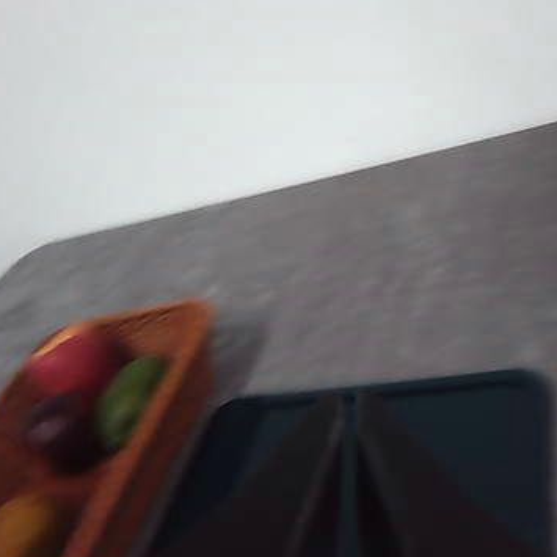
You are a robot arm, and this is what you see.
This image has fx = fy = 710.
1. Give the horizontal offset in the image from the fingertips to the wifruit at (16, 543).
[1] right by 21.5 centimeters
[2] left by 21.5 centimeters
2
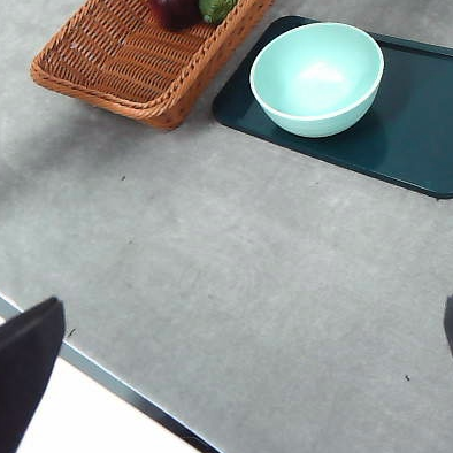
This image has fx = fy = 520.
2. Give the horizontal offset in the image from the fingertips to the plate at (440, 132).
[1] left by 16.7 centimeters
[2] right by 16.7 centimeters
2
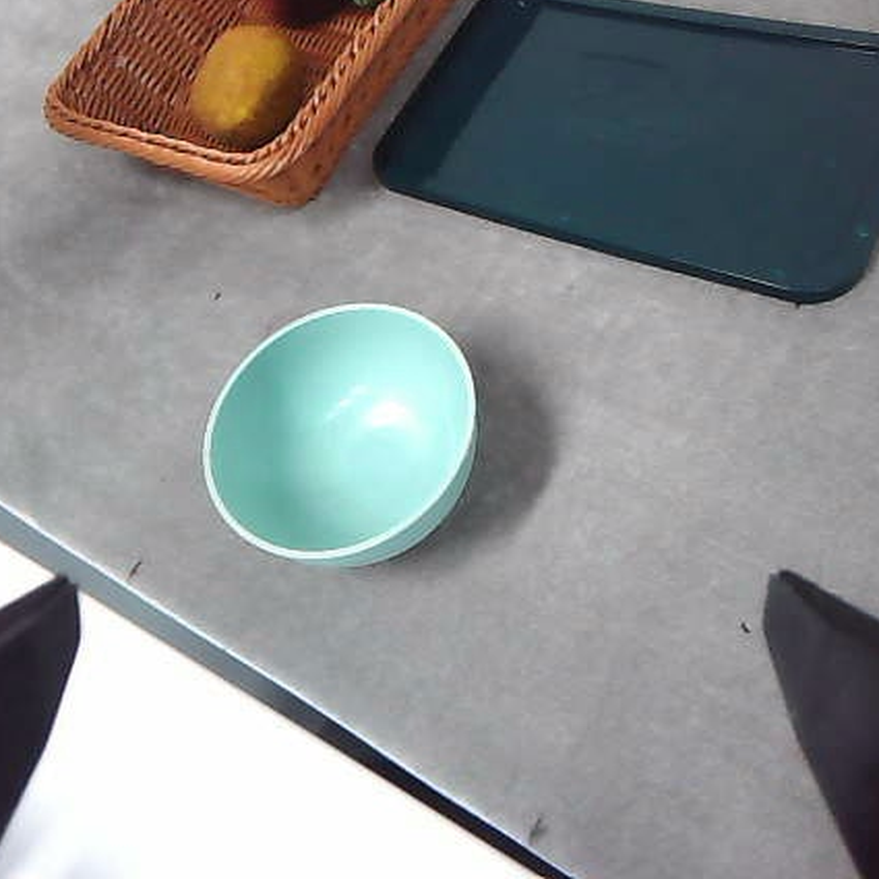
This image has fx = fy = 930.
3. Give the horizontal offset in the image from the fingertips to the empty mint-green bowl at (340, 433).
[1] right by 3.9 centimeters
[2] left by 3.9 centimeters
2
